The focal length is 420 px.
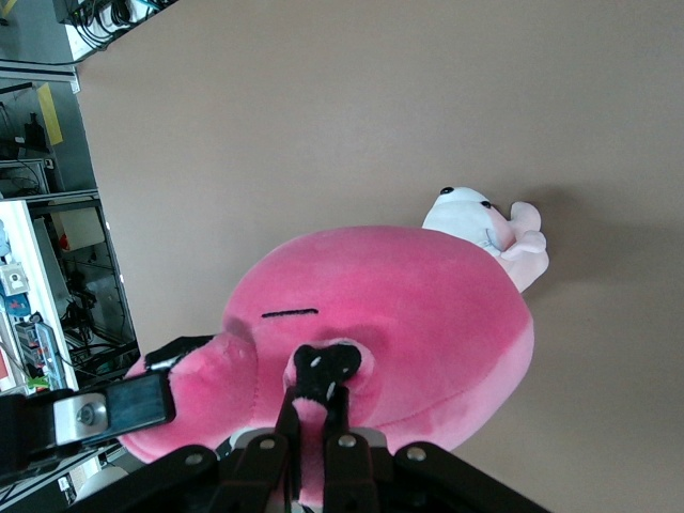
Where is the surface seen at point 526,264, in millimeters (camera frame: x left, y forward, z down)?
(-214, 486, 8)

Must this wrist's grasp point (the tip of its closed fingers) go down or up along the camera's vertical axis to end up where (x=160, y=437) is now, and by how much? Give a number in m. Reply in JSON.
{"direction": "down", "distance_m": 0.023}

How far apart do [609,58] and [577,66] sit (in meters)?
0.030

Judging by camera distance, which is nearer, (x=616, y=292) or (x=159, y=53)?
(x=616, y=292)

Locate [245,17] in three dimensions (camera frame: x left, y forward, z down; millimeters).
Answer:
(180, 744, -436)

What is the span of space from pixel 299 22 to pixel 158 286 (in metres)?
0.893

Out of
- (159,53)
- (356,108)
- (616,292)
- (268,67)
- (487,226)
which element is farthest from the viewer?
(159,53)

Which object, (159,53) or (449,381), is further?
(159,53)

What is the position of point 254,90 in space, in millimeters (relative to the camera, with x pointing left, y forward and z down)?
(169, 775, -316)

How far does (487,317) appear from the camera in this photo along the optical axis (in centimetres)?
18.2

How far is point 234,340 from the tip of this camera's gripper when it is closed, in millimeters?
50

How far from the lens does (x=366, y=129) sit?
25.23 inches

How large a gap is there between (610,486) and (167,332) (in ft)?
3.872

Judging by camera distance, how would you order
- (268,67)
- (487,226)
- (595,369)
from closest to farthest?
(487,226) → (595,369) → (268,67)

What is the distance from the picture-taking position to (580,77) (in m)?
0.448

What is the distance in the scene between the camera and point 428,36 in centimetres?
54.4

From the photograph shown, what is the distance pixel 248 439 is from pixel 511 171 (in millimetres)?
492

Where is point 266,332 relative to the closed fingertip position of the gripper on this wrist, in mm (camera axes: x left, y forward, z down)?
(24, 20, -27)

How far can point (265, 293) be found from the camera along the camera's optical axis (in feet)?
0.643

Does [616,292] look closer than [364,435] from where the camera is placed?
No

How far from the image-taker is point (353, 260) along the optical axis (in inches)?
7.75

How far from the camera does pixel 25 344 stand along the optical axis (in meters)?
2.540

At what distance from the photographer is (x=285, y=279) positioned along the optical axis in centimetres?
19.7

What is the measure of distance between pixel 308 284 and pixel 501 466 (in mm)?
605

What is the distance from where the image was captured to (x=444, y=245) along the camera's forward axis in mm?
213

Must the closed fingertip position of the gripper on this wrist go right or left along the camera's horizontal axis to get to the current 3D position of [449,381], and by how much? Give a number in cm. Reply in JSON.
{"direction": "right", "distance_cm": 5.3}

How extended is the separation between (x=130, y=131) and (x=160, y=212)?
234 millimetres
